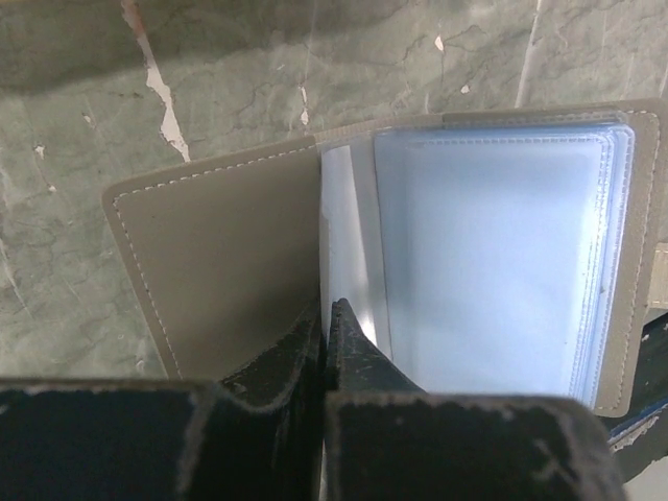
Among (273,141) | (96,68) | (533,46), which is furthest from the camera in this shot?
(533,46)

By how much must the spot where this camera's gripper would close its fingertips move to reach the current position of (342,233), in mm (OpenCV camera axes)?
(4, -24, -8)

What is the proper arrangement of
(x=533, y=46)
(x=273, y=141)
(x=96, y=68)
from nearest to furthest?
(x=96, y=68), (x=273, y=141), (x=533, y=46)

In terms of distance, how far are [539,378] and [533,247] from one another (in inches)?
1.82

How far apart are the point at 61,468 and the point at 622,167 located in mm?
125

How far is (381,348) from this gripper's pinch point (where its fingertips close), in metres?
0.03

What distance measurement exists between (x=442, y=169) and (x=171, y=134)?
7.4 centimetres

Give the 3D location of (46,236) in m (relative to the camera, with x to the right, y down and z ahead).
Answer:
(-0.074, -0.004, 0.118)

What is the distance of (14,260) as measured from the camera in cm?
11.7

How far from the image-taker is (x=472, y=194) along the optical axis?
0.407 feet

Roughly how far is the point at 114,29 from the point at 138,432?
0.353 ft

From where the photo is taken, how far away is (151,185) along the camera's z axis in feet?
0.40

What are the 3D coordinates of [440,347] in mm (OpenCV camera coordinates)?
(36, 32, 148)

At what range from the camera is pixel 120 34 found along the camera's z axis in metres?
0.11

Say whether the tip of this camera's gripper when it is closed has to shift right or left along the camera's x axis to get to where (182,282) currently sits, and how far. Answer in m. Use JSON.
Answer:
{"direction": "left", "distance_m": 0.043}

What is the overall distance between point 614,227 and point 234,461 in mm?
115

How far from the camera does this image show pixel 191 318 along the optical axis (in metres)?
0.14

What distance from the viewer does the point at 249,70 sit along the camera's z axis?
12.3 cm

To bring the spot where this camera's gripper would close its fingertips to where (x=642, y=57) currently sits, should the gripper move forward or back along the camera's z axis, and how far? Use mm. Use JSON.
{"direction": "forward", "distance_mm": 25}

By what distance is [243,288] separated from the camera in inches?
5.51

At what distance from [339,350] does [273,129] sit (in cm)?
6.8

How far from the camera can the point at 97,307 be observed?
128 mm

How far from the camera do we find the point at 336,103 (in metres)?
0.13

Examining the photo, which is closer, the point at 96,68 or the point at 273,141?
the point at 96,68

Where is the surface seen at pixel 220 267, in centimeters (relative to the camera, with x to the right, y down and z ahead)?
(-3.3, 0.5, 13.5)

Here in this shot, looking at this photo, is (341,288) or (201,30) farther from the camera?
(341,288)
